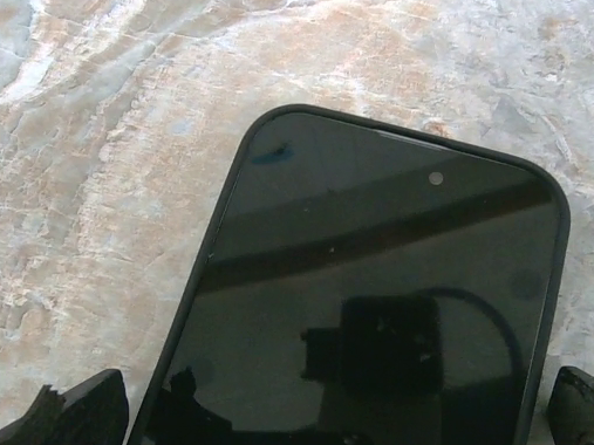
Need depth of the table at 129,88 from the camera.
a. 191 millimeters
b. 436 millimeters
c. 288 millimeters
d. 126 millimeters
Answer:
d
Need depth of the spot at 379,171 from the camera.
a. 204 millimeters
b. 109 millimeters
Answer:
b
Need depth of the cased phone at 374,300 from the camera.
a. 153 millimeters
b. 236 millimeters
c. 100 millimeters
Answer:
c
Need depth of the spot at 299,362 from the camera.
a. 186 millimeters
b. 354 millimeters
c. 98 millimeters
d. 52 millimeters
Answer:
c
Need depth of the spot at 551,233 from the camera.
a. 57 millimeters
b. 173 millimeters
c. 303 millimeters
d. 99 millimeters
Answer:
d
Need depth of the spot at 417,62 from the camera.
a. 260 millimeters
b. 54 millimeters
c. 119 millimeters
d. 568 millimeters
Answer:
c
